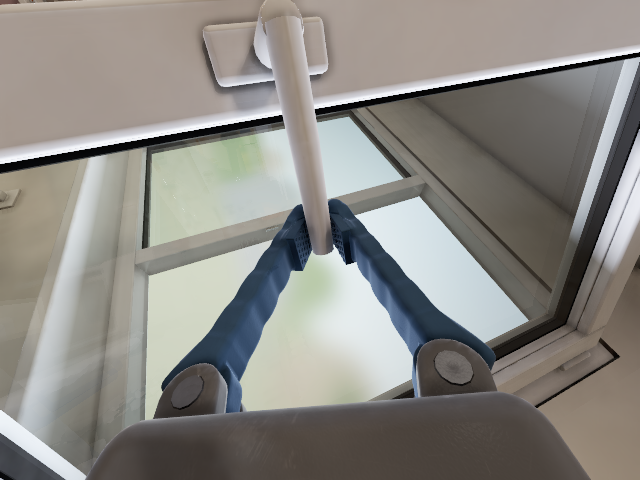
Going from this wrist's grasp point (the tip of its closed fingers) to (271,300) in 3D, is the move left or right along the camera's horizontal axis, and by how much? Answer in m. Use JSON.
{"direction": "left", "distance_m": 0.025}

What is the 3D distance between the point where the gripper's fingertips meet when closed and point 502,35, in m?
0.210

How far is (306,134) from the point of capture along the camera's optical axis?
0.121m

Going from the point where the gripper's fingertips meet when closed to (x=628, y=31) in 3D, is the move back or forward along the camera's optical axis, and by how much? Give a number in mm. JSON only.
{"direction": "forward", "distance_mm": 55}

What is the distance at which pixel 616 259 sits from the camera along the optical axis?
41.6cm

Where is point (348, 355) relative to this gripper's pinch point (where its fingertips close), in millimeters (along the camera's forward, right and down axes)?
(419, 71, 304)

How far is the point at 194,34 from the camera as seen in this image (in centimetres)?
13.2

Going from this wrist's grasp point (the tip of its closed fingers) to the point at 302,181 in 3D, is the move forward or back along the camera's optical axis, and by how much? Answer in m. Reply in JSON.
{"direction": "back", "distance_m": 0.043}

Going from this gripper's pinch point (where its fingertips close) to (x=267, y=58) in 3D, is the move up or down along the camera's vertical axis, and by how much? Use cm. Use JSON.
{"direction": "up", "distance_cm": 8.2}

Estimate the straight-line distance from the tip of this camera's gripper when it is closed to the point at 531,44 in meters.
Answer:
0.237

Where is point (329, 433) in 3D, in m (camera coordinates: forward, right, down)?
(0.048, 0.002, 0.039)

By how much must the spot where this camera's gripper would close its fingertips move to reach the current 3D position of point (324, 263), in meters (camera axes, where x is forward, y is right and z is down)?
(0.571, 0.014, 0.088)

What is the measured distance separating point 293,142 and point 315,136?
0.012m

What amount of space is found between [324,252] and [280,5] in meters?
0.124

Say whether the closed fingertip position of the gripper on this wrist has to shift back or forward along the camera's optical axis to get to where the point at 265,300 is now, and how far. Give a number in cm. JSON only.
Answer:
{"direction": "back", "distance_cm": 6.3}

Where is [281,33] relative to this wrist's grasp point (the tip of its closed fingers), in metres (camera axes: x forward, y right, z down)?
(-0.072, -0.017, -0.076)

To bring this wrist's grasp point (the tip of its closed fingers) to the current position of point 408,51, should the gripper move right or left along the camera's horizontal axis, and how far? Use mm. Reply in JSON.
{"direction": "right", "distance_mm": 64}

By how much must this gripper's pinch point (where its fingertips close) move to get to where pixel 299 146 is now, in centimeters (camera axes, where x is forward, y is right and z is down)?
(-5.3, -1.1, -3.5)

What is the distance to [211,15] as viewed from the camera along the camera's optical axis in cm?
13.1

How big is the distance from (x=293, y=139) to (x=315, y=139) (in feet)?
0.038
